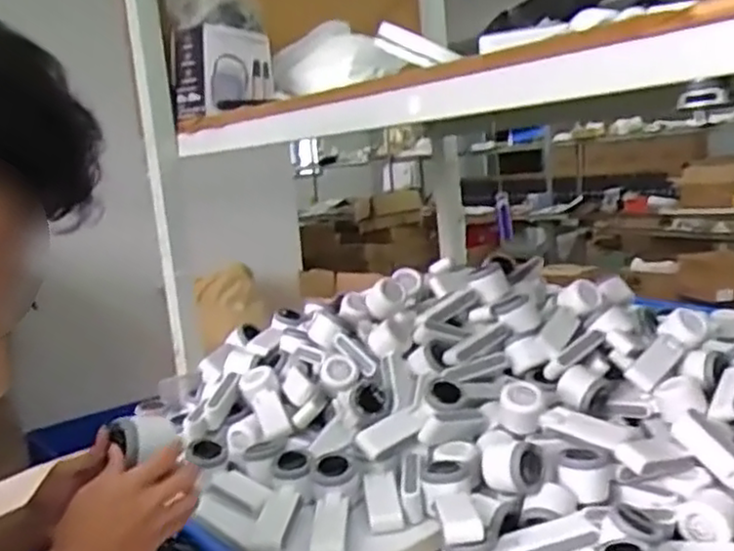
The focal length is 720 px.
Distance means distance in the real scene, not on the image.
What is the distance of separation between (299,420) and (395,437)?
0.15 meters

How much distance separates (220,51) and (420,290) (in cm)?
53.1

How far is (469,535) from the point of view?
2.348 feet

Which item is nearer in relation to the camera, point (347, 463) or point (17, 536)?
point (17, 536)

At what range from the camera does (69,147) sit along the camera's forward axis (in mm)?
610

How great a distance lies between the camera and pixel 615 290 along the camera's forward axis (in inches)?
46.46

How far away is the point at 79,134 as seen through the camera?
62.3 cm

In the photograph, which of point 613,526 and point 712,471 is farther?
point 712,471

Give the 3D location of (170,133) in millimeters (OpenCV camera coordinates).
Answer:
(-337, -243, 1235)

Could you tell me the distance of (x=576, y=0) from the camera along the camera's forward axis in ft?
3.45

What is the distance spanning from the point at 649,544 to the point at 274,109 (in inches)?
29.76

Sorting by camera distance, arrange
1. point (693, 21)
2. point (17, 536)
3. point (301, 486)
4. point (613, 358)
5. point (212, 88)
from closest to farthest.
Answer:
point (693, 21), point (17, 536), point (301, 486), point (613, 358), point (212, 88)

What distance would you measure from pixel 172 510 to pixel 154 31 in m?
0.88

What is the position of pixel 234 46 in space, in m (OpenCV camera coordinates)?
(-0.227, -0.392, 1.235)

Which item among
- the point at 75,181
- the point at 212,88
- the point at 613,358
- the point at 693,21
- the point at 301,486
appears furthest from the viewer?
the point at 212,88

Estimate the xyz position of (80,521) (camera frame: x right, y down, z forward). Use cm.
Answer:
(-24.2, 20.8, 61.0)

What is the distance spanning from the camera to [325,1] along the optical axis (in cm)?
152.5

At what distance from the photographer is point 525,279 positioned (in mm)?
1315

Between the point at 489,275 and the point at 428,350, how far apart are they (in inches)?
6.98

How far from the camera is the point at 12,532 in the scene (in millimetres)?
693

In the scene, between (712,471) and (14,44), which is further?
(712,471)

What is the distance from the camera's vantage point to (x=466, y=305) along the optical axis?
1153 millimetres

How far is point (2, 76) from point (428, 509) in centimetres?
61.4
